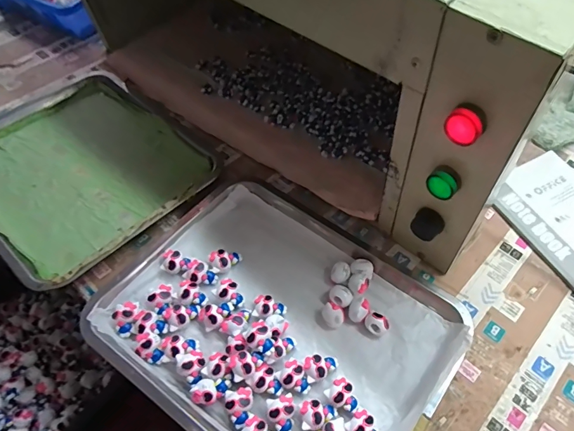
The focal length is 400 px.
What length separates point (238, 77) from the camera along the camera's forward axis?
2.122 feet

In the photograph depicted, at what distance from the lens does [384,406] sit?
36.1cm

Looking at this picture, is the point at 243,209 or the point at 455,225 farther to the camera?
the point at 243,209

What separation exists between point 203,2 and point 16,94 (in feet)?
1.076

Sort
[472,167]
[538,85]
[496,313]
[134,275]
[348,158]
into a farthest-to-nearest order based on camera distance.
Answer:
[348,158] → [134,275] → [496,313] → [472,167] → [538,85]

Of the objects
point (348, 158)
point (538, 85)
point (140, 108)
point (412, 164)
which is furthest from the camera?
point (140, 108)

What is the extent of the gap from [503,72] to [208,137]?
1.427 ft

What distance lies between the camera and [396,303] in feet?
1.379

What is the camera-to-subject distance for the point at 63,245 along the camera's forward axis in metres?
0.519

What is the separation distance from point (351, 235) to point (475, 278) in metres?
0.156

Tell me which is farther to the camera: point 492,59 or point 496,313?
point 496,313

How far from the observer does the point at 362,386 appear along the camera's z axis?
37.4 centimetres

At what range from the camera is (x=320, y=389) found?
373 mm

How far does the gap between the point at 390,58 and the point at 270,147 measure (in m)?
0.276

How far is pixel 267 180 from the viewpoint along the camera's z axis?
0.544 m

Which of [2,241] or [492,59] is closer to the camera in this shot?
[492,59]

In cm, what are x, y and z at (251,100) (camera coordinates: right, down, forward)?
(-4.7, -16.7, 61.8)

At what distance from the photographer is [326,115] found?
22.67 inches

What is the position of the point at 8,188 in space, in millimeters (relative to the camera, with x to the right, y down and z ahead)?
(-344, -30, 566)

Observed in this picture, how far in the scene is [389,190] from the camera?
41.7 centimetres

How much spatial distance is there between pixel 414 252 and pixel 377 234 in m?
0.051

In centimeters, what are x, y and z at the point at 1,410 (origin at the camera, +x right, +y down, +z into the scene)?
(-37.2, 26.1, 57.1)

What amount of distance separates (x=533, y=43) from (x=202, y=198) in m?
0.388
